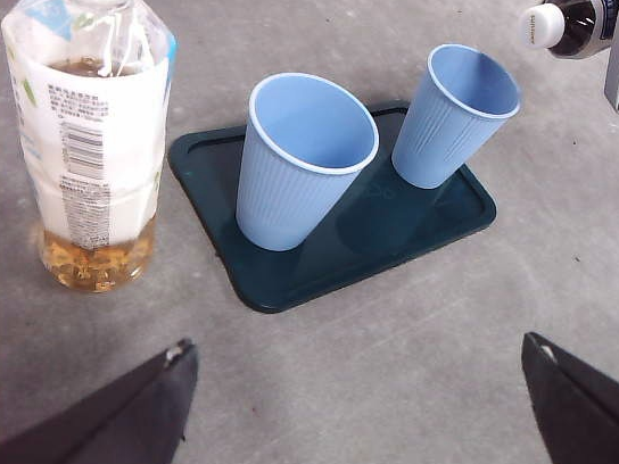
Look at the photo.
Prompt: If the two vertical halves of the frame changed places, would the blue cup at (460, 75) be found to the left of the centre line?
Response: Yes.

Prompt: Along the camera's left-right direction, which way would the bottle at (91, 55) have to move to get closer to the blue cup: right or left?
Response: Right.

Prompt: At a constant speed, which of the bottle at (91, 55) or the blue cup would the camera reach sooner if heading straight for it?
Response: The bottle.

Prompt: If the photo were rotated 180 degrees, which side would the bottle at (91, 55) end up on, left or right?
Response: Right.

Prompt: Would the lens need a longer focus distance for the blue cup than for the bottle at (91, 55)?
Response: Yes.

